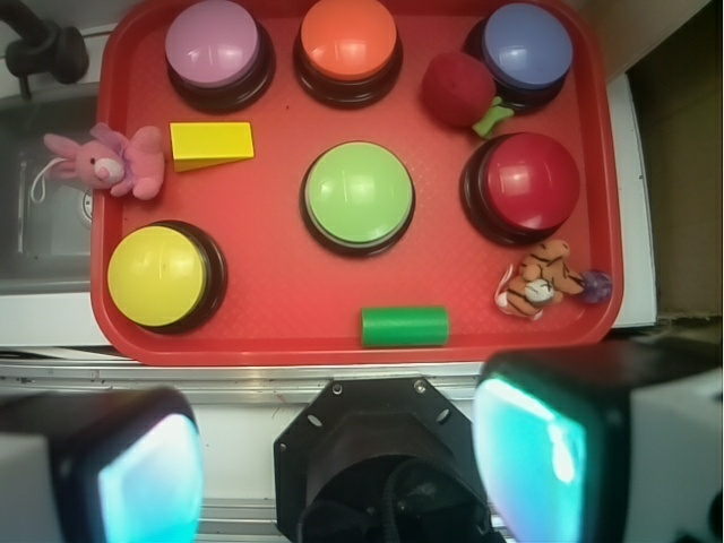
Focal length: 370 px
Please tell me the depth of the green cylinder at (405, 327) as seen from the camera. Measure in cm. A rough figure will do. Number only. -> 26
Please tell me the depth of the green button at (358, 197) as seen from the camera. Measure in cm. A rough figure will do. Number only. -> 26
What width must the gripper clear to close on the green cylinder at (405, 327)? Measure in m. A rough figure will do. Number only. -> 0.03
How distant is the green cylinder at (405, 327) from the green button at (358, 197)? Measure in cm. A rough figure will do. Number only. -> 10
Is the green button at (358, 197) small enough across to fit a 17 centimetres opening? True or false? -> true
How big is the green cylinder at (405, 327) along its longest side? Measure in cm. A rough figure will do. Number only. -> 6
